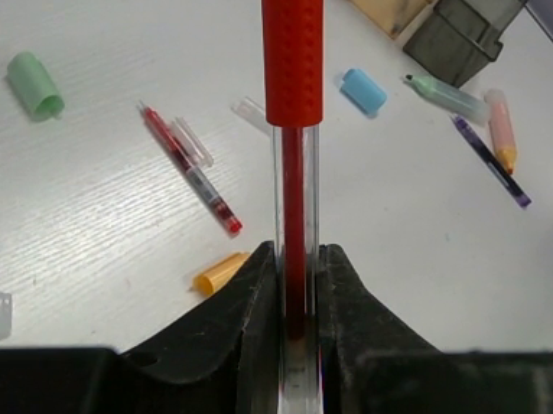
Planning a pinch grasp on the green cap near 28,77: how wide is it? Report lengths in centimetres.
About 2.6 centimetres.
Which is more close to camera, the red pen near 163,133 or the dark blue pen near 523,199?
The red pen.
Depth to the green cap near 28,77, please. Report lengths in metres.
About 0.372 metres.
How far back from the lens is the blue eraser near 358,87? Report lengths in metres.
About 0.517 metres.
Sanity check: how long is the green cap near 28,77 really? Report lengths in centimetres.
About 4.4 centimetres.
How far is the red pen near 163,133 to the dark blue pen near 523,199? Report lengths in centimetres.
About 35.9 centimetres.
